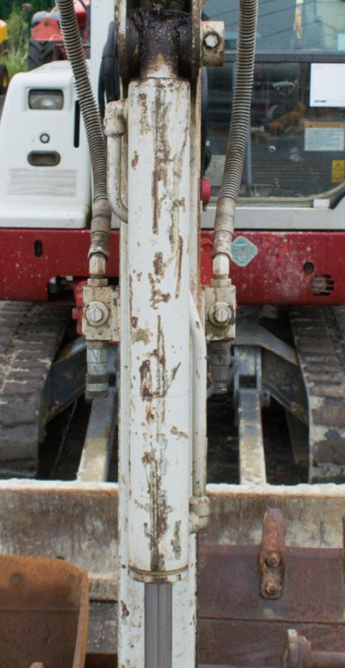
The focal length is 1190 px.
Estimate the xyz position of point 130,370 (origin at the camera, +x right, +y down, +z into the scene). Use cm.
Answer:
(-7, 6, 210)

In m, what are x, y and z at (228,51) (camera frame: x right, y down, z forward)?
(0.22, -1.09, 4.52)

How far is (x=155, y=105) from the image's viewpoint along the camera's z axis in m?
2.04

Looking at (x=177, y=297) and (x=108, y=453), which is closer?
(x=177, y=297)

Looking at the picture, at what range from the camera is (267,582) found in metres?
2.96

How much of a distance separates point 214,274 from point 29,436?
6.86 feet

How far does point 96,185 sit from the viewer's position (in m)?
2.55

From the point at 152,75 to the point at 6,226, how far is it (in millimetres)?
2499

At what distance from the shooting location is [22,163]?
14.9ft

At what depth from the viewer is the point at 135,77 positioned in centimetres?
210

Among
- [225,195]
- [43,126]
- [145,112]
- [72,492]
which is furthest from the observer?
[43,126]

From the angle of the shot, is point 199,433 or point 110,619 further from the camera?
point 110,619

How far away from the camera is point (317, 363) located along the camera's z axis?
4.67 meters

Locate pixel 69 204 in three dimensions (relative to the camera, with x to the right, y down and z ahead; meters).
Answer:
(-0.39, -0.50, 4.52)

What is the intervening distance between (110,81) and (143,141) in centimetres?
78

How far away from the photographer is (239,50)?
8.33 ft

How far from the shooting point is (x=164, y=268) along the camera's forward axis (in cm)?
207

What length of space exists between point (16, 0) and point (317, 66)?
70.9ft

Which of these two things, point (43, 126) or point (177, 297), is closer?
point (177, 297)

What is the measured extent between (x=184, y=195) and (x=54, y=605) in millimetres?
1354

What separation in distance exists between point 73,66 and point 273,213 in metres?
2.02

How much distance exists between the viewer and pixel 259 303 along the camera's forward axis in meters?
4.65

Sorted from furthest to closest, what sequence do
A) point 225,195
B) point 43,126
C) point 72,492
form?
1. point 43,126
2. point 72,492
3. point 225,195
